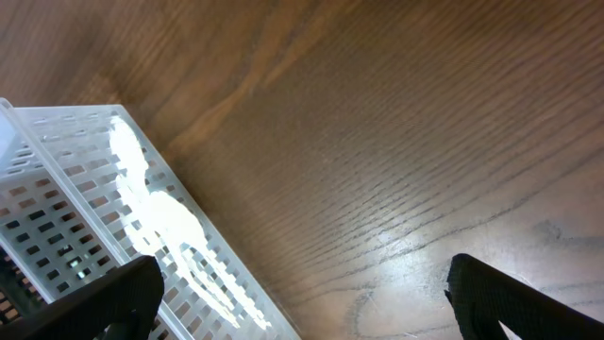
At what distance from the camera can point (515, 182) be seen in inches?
7.50

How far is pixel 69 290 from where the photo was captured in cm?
26.2

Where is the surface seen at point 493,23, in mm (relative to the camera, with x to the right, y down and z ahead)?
(109, -82, 170)

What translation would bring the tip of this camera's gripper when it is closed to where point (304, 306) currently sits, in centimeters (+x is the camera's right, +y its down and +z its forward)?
(0.5, 9.0, 18.3)

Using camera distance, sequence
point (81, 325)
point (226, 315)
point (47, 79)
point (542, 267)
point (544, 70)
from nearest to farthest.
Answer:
point (81, 325) → point (544, 70) → point (542, 267) → point (226, 315) → point (47, 79)

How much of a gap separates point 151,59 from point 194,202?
127mm

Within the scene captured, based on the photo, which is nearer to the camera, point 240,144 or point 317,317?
point 240,144

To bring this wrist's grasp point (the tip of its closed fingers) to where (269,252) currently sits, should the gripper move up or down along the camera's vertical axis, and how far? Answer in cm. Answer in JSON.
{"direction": "down", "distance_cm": 4.0}

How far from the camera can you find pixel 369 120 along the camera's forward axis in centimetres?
20.9

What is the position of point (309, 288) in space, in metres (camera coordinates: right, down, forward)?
(0.009, 0.105, 0.269)

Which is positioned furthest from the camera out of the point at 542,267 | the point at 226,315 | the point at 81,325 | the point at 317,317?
the point at 317,317

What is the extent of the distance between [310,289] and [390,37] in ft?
0.686

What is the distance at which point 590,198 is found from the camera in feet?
0.591

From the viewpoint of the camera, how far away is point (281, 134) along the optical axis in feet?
0.765

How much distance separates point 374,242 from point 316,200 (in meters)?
0.054

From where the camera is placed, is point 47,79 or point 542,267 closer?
point 542,267

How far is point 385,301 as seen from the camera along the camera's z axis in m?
0.248

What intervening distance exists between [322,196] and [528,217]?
0.136 meters

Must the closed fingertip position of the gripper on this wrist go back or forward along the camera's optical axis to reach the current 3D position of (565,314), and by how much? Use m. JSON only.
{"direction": "back", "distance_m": 0.037}

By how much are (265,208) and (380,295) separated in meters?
0.118

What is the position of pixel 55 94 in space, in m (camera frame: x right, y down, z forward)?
(-0.242, -0.073, 0.301)

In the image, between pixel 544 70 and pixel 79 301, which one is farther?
pixel 544 70

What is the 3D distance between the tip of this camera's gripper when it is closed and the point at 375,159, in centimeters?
13.8

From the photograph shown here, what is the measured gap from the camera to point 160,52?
0.246 metres

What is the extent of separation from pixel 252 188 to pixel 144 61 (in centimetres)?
13.8

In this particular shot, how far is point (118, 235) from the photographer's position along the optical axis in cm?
20.3

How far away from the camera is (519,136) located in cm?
18.3
